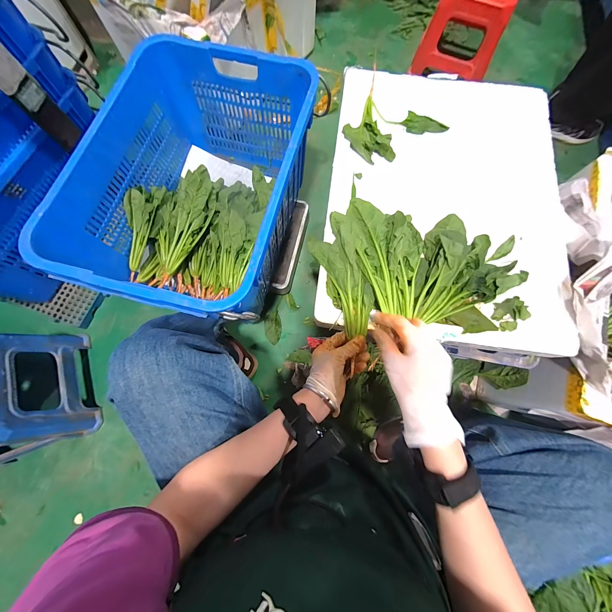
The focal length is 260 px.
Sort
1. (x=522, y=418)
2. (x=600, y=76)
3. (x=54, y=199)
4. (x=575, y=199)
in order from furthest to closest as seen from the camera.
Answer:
(x=600, y=76), (x=522, y=418), (x=575, y=199), (x=54, y=199)

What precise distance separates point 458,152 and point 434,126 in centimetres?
8.1

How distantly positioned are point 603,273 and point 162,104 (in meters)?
0.99

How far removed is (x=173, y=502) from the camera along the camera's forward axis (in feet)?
0.97

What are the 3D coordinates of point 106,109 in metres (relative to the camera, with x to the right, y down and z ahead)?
(-0.418, -0.411, 0.547)

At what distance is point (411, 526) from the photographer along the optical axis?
0.37 m

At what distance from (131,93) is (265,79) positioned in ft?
0.99

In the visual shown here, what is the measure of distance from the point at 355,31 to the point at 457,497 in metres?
1.76

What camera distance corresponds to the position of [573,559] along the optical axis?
0.32 meters

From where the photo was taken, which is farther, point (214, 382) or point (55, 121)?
point (55, 121)

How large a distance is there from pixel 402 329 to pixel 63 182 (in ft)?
2.14

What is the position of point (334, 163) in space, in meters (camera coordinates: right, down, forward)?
(0.059, -0.293, 0.539)

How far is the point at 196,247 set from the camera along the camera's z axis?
68.2 centimetres

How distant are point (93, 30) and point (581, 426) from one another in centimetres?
213.2

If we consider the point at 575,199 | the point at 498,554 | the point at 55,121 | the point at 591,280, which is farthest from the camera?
the point at 575,199

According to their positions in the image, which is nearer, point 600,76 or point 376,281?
point 376,281

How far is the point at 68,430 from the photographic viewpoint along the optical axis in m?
0.68

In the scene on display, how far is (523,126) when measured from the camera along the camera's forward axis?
56.6 cm

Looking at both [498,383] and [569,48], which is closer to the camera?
[498,383]

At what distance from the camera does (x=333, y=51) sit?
114.1 cm

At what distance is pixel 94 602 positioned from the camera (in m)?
0.17

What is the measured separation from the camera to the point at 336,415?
37.3cm

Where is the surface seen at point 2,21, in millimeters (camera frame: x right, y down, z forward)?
(-570, -534, 491)
